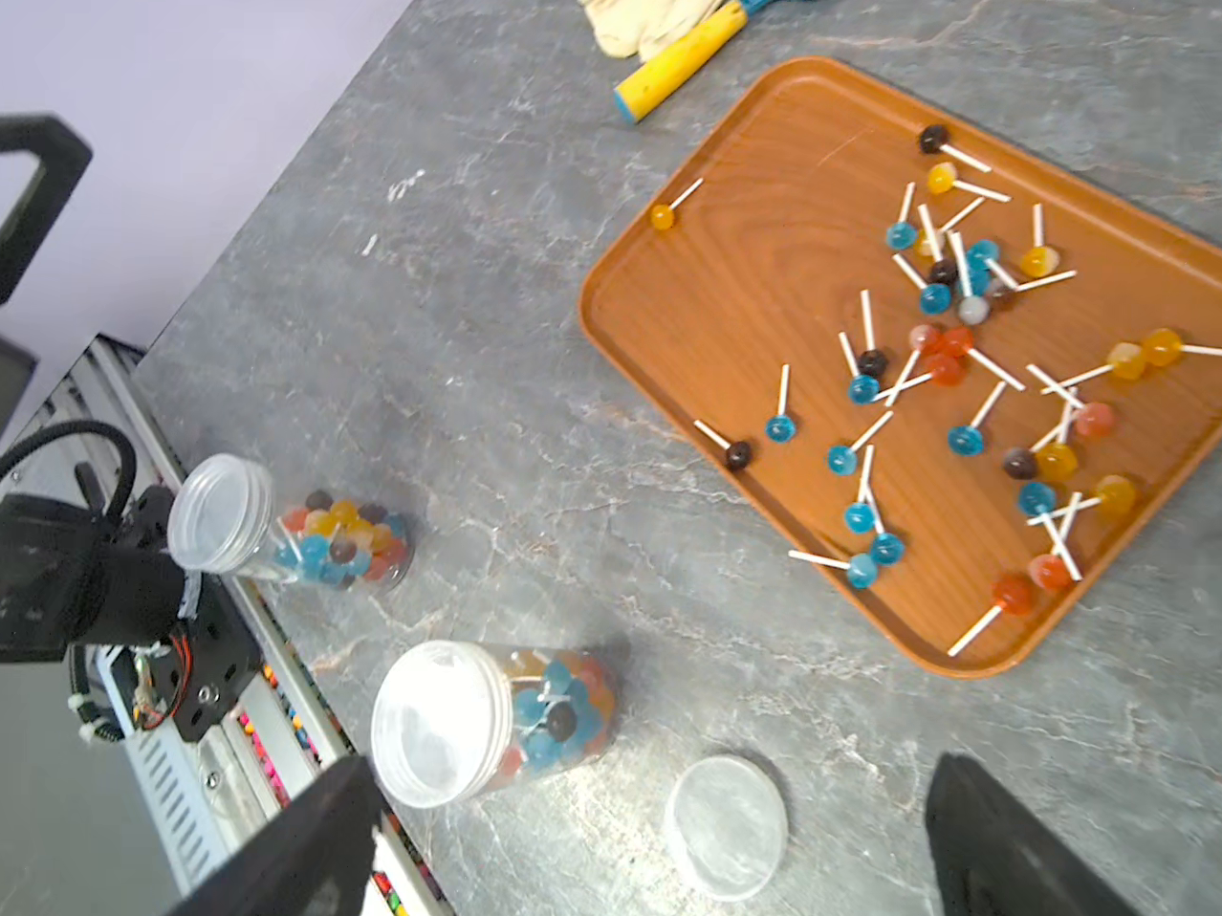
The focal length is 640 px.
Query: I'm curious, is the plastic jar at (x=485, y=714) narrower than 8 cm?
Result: Yep
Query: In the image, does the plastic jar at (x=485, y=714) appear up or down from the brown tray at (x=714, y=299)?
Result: Down
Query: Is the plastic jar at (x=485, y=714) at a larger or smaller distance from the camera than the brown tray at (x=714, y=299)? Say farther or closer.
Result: Closer
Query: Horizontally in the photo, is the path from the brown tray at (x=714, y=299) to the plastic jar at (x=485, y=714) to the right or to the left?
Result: Left
